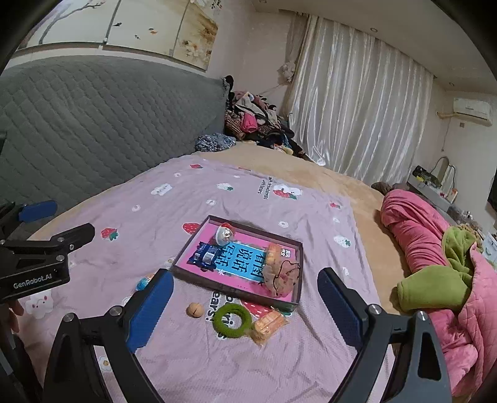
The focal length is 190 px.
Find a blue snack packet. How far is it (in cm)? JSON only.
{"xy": [205, 256], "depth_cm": 45.8}
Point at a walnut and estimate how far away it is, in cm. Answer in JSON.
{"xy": [194, 309], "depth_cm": 33.5}
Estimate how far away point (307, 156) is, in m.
2.260
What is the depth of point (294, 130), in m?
2.355
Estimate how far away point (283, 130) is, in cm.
216.4
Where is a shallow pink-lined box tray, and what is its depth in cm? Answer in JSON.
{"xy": [298, 248], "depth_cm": 57.1}
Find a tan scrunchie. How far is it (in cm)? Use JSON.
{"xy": [281, 276], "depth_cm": 43.0}
